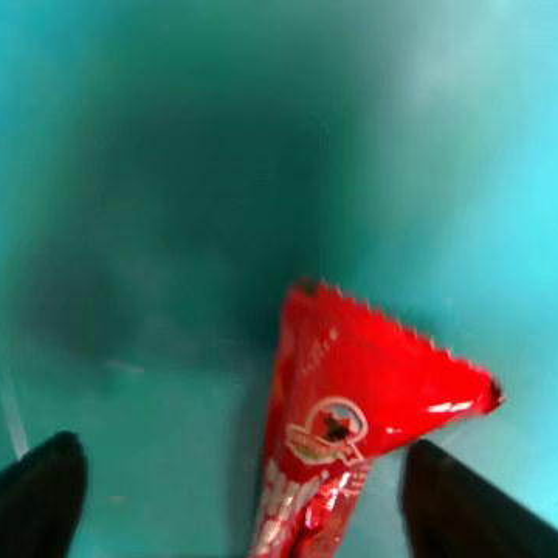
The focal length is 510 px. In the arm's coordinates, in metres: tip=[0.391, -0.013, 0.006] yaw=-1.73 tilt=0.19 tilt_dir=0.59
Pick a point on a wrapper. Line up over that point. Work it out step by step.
Wrapper: pixel (351, 411)
Going straight down, the gripper lands at: (249, 417)
Gap right in the picture ≈ 0.018 m
Gap up in the picture ≈ 0.019 m
Picture right, in the arm's axes = (cos(yaw), sin(yaw)) = (cos(-1.73), sin(-1.73)) = (-0.159, -0.987)
Picture up, in the arm's axes = (-sin(yaw), cos(yaw)) = (0.987, -0.159)
Move = gap right · picture right + gap up · picture up = 0.018 · (-0.159, -0.987) + 0.019 · (0.987, -0.159) = (0.016, -0.021) m
Target = tip + move = (0.391, -0.013) + (0.016, -0.021) = (0.407, -0.034) m
Distance to move = √(0.016² + (-0.021)²) = 0.026 m
Lined up before moving (within 0.02 m)? 0.026 ≥ 0.02, so no
